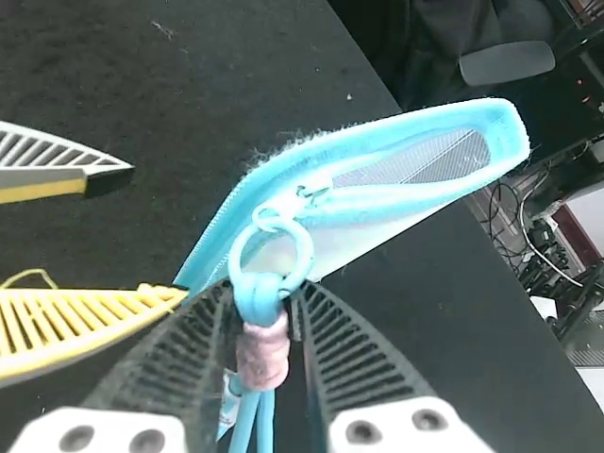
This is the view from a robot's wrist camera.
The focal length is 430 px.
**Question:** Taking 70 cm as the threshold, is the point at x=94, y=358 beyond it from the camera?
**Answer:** No.

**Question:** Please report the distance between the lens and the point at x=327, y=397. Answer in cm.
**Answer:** 8.4 cm.

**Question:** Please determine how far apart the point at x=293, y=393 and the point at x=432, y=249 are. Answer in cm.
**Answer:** 19.8 cm.

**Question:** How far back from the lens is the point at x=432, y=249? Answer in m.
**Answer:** 0.421 m.

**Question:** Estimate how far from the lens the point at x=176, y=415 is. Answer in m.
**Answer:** 0.079 m.

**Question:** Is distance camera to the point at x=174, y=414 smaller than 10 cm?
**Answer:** Yes.

